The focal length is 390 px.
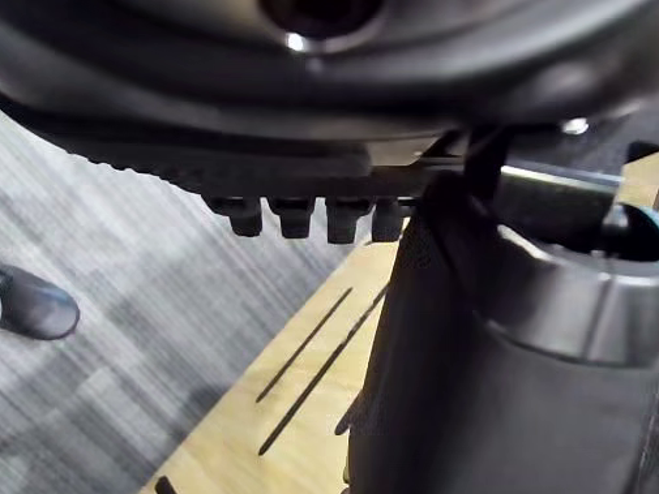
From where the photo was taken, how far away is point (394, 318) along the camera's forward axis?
2.50 inches

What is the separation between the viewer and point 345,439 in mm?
282

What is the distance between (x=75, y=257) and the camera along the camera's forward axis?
0.525m

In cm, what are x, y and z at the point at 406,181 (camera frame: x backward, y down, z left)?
(-7.3, -1.2, -1.4)

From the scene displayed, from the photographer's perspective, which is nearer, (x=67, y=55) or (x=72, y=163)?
(x=67, y=55)

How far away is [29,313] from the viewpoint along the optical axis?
0.482 m

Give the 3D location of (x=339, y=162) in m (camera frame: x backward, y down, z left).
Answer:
(-0.061, -0.013, -0.002)

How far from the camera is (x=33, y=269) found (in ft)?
1.639

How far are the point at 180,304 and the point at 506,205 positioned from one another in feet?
1.974

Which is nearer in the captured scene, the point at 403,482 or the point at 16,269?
the point at 403,482

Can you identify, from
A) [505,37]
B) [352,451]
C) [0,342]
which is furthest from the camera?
[0,342]

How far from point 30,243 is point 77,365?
0.172 meters

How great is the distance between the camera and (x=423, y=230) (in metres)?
0.062

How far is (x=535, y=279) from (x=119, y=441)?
62.9 centimetres

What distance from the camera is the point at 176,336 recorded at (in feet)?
1.904

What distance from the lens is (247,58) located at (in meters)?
0.047

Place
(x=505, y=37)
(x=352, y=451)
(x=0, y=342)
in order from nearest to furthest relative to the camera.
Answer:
(x=505, y=37) → (x=352, y=451) → (x=0, y=342)

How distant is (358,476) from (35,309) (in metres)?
0.568

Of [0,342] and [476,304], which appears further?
[0,342]

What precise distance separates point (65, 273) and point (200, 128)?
0.575 metres

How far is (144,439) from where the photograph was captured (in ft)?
1.758

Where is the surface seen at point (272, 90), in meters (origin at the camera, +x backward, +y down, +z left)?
(-0.049, -0.019, 0.007)

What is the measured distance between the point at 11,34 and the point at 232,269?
2.008 ft
